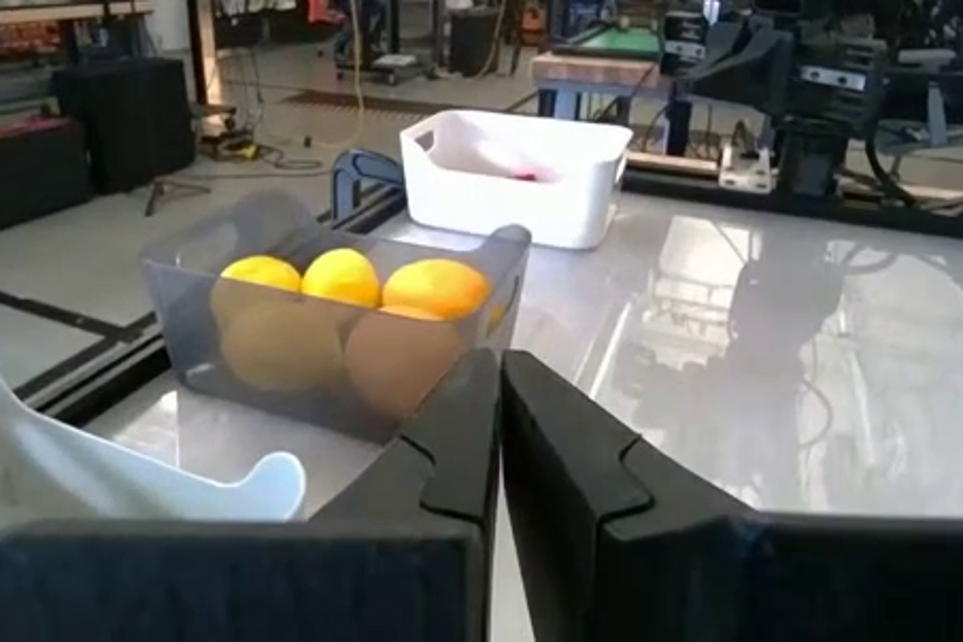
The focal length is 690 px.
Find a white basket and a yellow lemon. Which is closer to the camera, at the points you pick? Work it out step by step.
White basket: at (470, 149), depth ≈ 72.1 cm
Yellow lemon: at (339, 279), depth ≈ 41.9 cm
Comparison: 41.9 < 72.1
Closer to the camera: yellow lemon
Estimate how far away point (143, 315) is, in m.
2.233
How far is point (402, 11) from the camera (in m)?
5.307
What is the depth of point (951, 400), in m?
0.395
